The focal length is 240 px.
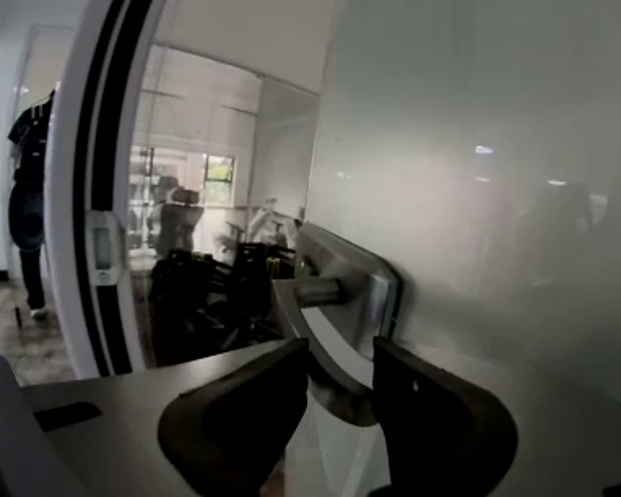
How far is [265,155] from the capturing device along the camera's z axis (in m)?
2.827

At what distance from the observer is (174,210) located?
100.33 inches

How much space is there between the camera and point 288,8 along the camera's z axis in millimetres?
2131

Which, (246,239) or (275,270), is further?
(246,239)

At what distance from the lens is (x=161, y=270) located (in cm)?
181.6

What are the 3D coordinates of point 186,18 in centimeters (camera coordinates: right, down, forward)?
(-132.0, -226.0, 172.0)

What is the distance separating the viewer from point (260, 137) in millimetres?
2704

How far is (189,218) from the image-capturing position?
2.668m

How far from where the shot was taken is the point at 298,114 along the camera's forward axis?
9.180 feet

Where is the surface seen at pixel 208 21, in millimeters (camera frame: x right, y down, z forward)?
(-1115, -2300, 1837)

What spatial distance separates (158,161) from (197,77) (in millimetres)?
979

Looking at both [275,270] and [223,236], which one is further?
[223,236]

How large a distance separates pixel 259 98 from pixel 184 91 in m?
0.833

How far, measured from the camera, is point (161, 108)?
206.5 cm

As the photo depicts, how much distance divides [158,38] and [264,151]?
1645 mm

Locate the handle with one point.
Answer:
[334,312]

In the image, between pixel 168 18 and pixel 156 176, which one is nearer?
pixel 168 18

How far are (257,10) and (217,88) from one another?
41.26 inches
